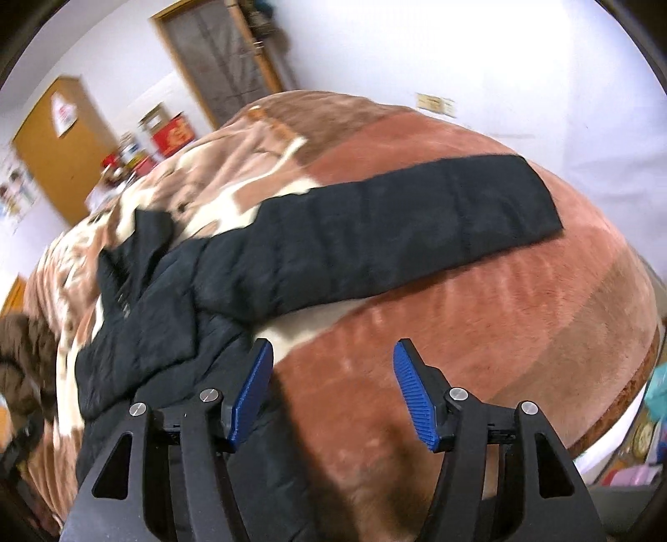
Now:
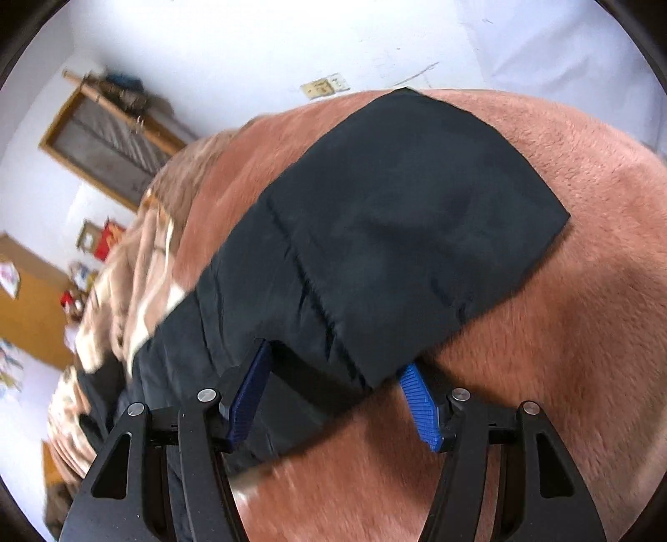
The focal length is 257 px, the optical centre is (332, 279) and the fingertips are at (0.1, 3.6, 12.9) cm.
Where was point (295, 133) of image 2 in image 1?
[449, 138]
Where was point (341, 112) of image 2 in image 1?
[480, 144]
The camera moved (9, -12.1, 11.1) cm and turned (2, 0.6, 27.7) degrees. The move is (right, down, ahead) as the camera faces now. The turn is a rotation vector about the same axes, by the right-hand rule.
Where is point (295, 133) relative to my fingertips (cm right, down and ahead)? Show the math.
Match in image 1: (449, 138)
Lens distortion: too large to triangulate
Depth: about 20.7 cm
Right of the camera: about -3.4 cm
Down from the camera: about -13.4 cm
From the fingertips = (right, down, depth) - fingertips = (-3.4, -13.4, 20.7) - (0.1, 3.6, 12.9) = (-3.5, -17.0, 7.8) cm
Between the fingers? no
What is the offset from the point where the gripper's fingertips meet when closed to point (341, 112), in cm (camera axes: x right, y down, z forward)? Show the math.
Match in image 1: (480, 144)
Lens distortion: too large to triangulate
Depth: about 18.8 cm
Right of the camera: about 0.8 cm
Down from the camera: about -14.4 cm
From the fingertips = (right, down, depth) - fingertips = (0.8, -14.4, 18.8) - (0.1, 3.6, 12.9) = (0.7, -18.0, 5.9) cm
Between the fingers? no
